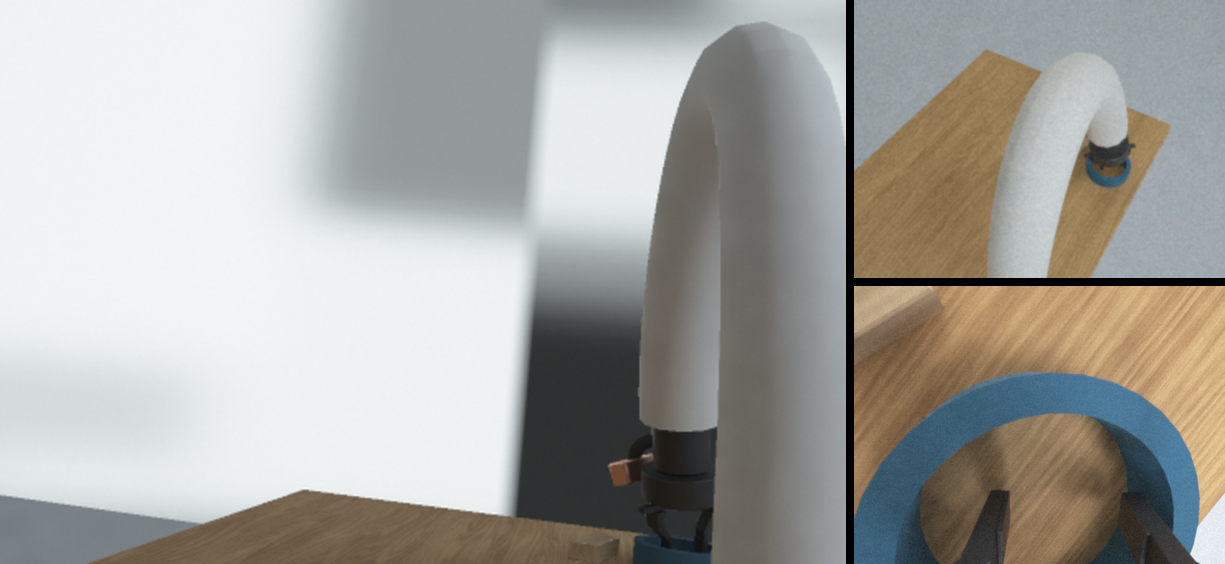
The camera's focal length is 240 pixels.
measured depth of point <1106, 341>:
8.0 centimeters.
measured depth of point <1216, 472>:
10.5 centimeters.
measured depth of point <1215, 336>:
9.0 centimeters.
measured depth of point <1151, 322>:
8.2 centimeters.
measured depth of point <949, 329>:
6.8 centimeters.
